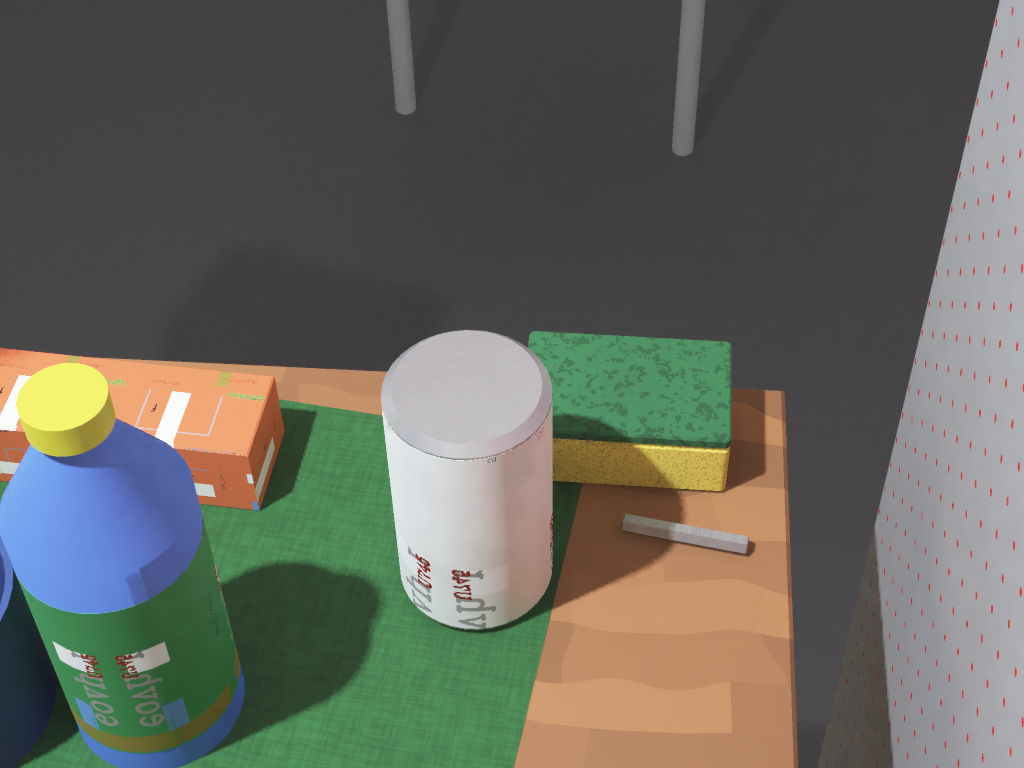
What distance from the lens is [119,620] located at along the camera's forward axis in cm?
59.2

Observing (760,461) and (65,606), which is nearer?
(65,606)

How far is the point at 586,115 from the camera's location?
2.26m

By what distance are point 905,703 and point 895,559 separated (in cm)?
7.8

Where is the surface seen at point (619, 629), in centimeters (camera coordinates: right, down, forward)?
(4.6, 10.4, 71.3)

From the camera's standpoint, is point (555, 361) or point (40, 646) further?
point (555, 361)

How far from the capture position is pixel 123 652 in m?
0.61

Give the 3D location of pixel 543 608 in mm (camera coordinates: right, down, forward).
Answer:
(14, 96, 720)

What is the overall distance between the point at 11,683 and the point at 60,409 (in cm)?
15.3

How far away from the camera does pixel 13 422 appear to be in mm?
743

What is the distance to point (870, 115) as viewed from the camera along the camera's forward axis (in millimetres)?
2252

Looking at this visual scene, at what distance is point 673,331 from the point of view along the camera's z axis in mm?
1993

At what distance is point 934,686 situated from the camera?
706mm

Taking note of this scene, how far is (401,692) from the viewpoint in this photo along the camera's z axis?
27.31 inches

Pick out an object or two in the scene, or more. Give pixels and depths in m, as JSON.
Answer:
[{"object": "sponge", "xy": [639, 409], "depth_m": 0.745}, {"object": "can", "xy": [471, 476], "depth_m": 0.632}]

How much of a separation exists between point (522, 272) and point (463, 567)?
1.40 m

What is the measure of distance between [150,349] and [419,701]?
1.36m

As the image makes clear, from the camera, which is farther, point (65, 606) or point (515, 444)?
point (515, 444)
